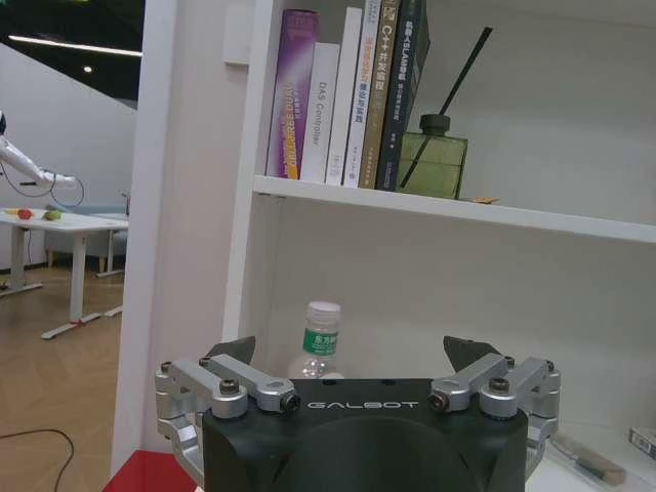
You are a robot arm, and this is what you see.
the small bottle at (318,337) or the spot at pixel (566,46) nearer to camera The small bottle at (318,337).
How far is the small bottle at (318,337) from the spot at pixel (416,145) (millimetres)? Around 288 mm.
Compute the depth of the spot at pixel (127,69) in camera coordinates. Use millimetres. Around 5054 mm.
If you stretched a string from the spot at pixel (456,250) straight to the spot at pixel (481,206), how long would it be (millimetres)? Around 257 mm.
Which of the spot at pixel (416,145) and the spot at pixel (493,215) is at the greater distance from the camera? The spot at pixel (416,145).
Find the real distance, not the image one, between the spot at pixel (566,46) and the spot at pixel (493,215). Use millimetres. Around 410 mm.
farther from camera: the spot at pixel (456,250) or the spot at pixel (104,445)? The spot at pixel (104,445).
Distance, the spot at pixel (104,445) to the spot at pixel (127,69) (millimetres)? Around 4875 mm.
